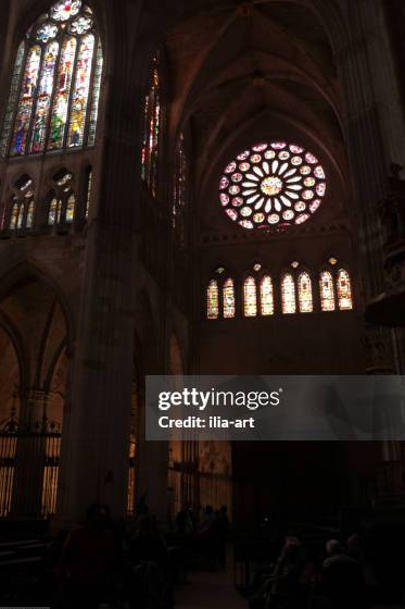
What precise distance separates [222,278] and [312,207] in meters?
4.84

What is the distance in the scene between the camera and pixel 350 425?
20.7 meters

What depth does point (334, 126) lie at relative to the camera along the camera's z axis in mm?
23900

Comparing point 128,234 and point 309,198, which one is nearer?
point 128,234

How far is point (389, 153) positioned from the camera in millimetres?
12868

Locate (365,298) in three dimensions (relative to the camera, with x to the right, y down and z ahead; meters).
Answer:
(3.76, -0.14, 13.26)

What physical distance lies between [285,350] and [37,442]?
9.88 meters

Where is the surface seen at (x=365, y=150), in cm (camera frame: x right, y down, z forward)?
(386, -364, 1356)

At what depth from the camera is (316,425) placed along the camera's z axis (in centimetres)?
2070

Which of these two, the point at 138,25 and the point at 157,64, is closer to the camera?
the point at 138,25

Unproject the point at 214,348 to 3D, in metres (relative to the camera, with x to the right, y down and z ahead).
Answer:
(0.48, 1.75, 22.88)

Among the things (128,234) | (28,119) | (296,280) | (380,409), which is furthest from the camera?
(296,280)

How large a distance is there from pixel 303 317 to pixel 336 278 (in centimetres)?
205

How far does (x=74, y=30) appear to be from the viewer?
19535 mm

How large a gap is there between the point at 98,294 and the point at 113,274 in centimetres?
73

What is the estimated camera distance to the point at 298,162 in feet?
81.6

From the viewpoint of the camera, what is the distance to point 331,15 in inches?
612

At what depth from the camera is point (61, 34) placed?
19.5m

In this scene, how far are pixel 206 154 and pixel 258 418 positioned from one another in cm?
1140

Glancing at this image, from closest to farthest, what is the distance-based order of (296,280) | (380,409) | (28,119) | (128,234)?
(380,409) < (128,234) < (28,119) < (296,280)

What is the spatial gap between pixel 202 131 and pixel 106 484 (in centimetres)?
1693

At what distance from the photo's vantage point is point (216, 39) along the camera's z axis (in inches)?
817

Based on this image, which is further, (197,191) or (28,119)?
(197,191)
